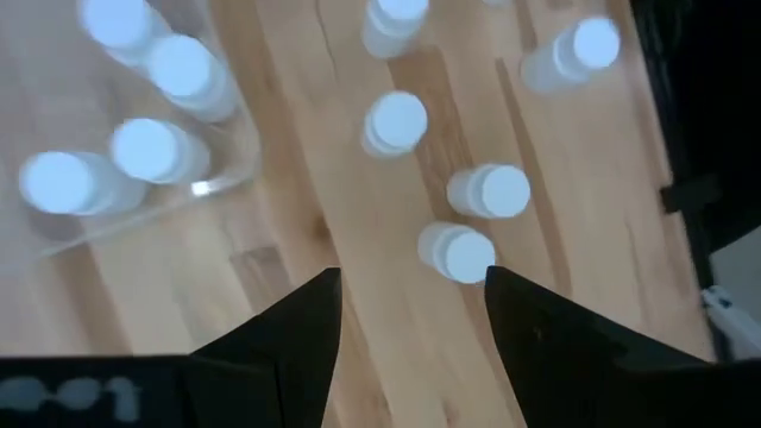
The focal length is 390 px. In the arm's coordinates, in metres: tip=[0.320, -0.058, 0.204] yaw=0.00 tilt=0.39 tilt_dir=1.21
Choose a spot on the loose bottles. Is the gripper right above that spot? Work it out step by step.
Loose bottles: at (458, 251)
Spot straight below the gripper: (359, 244)
Gap right in the picture ≈ 0.060 m
Gap up in the picture ≈ -0.002 m
Picture right, in the arm's axes = (cos(yaw), sin(yaw)) = (cos(0.00), sin(0.00)) = (1.000, 0.000)
Picture up, in the arm's axes = (-sin(yaw), cos(yaw)) = (0.000, 1.000)
Move = gap right × picture right + gap up × picture up = 0.060 × (1.000, 0.000) + (-0.002) × (0.000, 1.000) = (0.060, -0.002) m
Goal = tip + move = (0.320, -0.058) + (0.060, -0.002) = (0.380, -0.060) m
Distance to move = √(0.060² + (-0.002)²) = 0.060 m
Lined up (within 0.02 m)? 0.060 ≥ 0.02, so no
